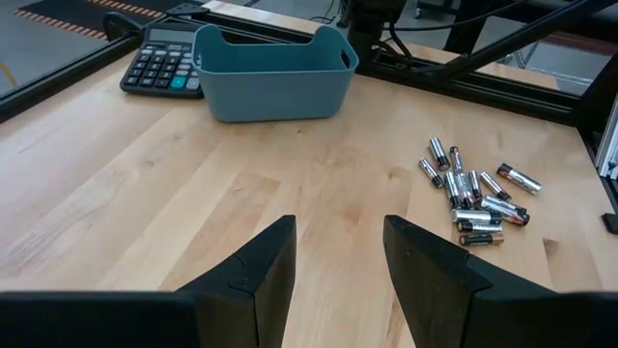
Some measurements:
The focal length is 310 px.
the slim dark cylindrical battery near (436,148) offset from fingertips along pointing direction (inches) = 11.5
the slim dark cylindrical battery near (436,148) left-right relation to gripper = right
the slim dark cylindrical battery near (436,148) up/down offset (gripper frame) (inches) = down 1.8
